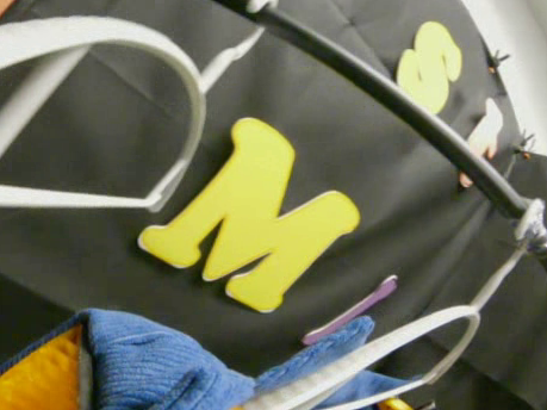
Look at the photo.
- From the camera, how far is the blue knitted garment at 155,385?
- 9.0 centimetres.
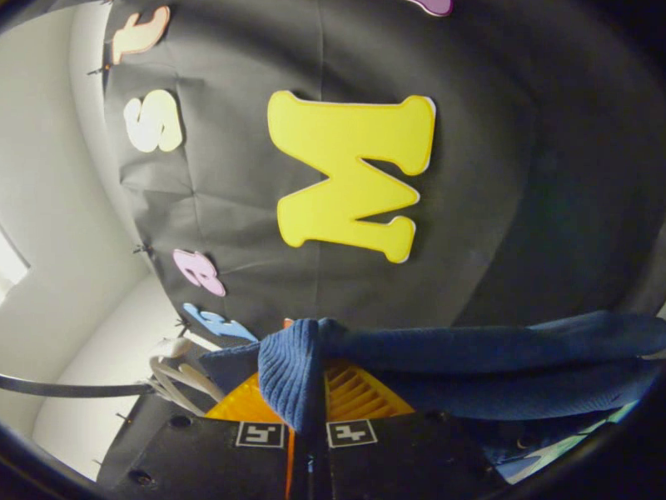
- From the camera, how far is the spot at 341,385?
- 10.4 centimetres.
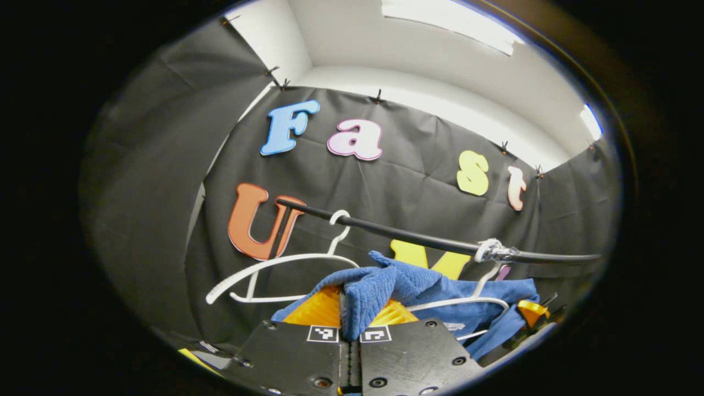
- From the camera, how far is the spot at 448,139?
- 68.3 centimetres.
